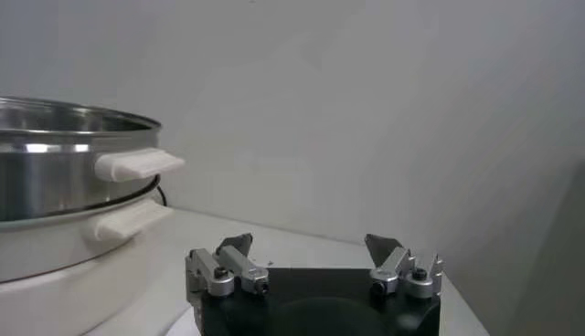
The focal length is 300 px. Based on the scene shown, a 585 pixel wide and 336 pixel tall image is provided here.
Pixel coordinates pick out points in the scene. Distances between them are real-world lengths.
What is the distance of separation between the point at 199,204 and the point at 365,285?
58.9 centimetres

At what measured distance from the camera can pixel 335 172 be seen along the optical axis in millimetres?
633

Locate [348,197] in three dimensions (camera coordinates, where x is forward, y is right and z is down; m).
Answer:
(0.642, 0.113, 0.061)

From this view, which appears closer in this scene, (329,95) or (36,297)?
(36,297)

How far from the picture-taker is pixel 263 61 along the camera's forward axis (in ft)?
1.99

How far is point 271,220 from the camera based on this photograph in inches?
26.45

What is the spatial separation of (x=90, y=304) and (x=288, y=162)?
16.37 inches

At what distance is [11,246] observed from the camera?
238 millimetres

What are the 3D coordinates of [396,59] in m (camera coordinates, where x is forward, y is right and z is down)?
(0.575, 0.193, -0.211)

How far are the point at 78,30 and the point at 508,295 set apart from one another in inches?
43.62

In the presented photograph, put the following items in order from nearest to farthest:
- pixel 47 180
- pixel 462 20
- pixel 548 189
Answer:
pixel 47 180, pixel 462 20, pixel 548 189

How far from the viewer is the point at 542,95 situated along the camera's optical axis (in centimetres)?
55.8

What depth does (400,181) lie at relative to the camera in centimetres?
62.2

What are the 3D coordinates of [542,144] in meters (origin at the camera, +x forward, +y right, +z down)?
(0.575, 0.479, -0.048)

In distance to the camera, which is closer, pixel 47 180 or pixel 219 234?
pixel 47 180

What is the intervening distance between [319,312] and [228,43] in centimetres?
59.8

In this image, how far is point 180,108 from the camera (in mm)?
650

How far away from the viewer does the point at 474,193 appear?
61.0cm

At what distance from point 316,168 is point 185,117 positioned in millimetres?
307

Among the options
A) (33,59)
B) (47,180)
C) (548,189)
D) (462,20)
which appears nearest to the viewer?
(47,180)

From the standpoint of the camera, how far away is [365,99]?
1.957 feet

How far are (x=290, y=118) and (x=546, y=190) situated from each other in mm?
534

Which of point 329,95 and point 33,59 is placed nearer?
point 329,95
